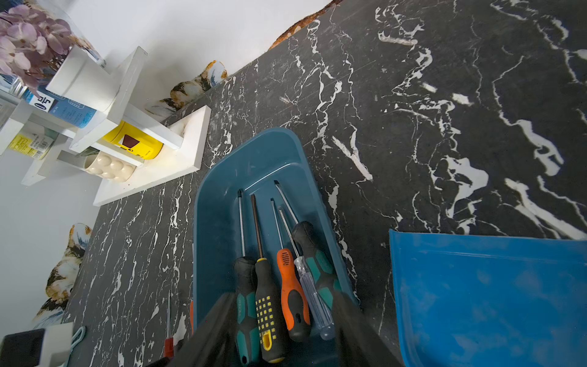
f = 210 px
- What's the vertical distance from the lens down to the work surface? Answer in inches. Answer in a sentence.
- It's 9.3 inches up.
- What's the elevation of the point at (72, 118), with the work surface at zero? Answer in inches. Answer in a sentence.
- Its height is 7.4 inches.
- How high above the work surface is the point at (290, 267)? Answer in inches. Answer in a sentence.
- It's 0.8 inches up.
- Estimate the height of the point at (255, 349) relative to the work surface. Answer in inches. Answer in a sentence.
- It's 1.2 inches up.
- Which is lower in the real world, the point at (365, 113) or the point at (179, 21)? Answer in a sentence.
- It's the point at (365, 113).
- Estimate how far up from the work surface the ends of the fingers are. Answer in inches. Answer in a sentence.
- I'd estimate 5.6 inches.
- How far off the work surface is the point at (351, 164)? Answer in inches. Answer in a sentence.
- It's 0.0 inches up.
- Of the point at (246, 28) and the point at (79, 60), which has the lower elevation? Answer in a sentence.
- The point at (246, 28) is lower.
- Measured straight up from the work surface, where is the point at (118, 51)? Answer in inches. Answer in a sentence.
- It's 6.6 inches up.
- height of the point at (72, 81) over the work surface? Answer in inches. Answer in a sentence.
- Its height is 8.5 inches.
